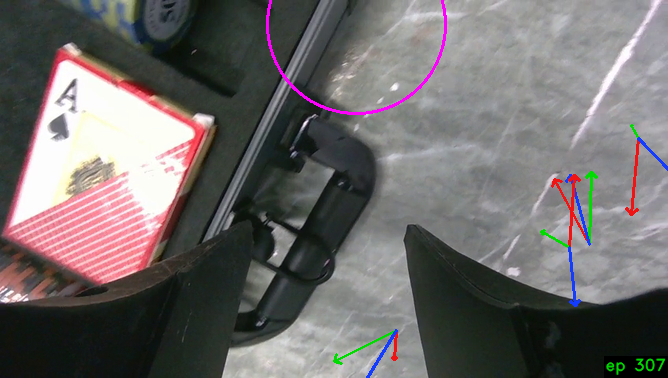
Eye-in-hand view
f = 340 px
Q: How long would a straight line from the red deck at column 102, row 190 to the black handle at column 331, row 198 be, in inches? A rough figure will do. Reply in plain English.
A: Straight-line distance, the red deck at column 102, row 190 to the black handle at column 331, row 198: 4 inches.
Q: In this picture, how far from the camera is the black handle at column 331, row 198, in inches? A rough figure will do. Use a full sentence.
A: Seen from the camera, the black handle at column 331, row 198 lies at a depth of 7 inches.
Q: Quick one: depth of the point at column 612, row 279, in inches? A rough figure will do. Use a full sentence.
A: The point at column 612, row 279 appears at a camera distance of 8 inches.
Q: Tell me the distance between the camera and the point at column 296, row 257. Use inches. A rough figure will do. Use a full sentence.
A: The image puts the point at column 296, row 257 at a depth of 7 inches.
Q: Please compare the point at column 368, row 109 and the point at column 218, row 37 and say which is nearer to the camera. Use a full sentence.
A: Of the point at column 368, row 109 and the point at column 218, row 37, the camera is closer to the point at column 218, row 37.
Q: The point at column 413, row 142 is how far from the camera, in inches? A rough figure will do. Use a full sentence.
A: The estimated depth of the point at column 413, row 142 from the camera is 7 inches.
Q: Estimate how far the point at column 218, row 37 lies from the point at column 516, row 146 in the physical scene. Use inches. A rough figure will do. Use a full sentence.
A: The point at column 516, row 146 and the point at column 218, row 37 sit about 6 inches from each other.
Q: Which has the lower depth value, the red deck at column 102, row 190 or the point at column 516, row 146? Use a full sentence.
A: Between the red deck at column 102, row 190 and the point at column 516, row 146, the one more in the foreground is the red deck at column 102, row 190.
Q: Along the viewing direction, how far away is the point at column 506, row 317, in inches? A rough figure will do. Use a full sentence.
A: The point at column 506, row 317 has a depth from the camera of 2 inches.
